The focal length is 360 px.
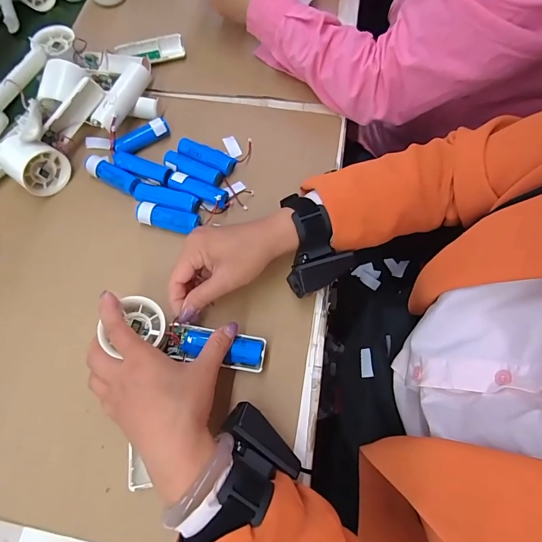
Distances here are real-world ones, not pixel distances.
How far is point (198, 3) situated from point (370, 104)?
41.9cm

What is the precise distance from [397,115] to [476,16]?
0.384ft

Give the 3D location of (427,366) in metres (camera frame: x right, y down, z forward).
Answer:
(0.135, 0.082, 0.310)

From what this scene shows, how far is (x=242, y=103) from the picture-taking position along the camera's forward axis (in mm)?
490

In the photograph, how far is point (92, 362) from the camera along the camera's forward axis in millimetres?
312

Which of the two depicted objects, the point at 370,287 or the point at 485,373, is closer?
the point at 485,373

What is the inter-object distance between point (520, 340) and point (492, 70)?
0.28m

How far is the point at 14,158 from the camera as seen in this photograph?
16.02 inches

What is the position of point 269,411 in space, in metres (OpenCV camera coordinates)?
(-0.001, 0.134, 0.345)

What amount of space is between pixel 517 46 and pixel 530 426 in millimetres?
335

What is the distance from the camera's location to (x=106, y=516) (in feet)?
1.02

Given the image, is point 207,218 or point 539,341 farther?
point 207,218

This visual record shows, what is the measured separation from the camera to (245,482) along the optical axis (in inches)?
9.97

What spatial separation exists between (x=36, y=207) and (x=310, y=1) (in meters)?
0.49

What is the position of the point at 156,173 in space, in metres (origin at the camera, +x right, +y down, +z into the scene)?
(-0.137, -0.117, 0.433)

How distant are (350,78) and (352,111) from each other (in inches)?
1.57

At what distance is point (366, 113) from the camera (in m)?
0.44

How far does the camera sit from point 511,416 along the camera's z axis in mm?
240

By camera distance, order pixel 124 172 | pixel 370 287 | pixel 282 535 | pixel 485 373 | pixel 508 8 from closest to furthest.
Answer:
pixel 282 535, pixel 485 373, pixel 508 8, pixel 124 172, pixel 370 287

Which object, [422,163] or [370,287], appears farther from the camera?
[370,287]

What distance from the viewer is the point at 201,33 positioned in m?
0.66

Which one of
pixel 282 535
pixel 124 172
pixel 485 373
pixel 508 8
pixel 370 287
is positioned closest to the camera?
pixel 282 535

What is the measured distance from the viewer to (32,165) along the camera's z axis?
0.41 m
